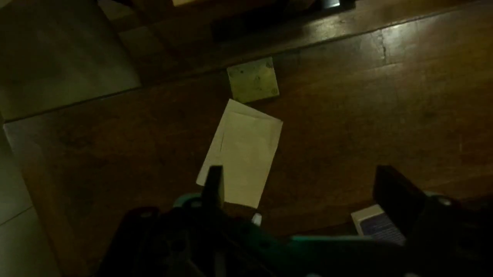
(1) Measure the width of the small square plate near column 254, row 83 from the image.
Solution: 7.6 cm
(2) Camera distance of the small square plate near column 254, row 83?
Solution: 46.4 cm
